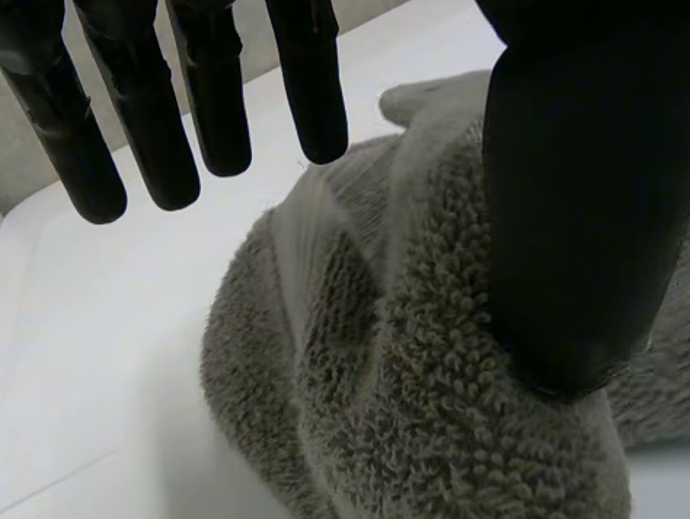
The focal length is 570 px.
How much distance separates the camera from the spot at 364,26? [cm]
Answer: The range from the camera to the spot at 364,26 is 73.2 centimetres.
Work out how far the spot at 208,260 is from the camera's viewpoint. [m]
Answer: The camera is separated from the spot at 208,260 by 0.360 metres.
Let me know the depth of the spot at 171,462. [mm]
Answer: The camera sees the spot at 171,462 at a depth of 241 millimetres.
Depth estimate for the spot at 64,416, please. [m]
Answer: The distance from the camera to the spot at 64,416 is 0.293 metres.
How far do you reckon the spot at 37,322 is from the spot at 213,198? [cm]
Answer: In the real scene, the spot at 37,322 and the spot at 213,198 are separated by 15.6 centimetres, point to point.
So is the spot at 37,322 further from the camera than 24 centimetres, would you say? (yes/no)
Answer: Yes.
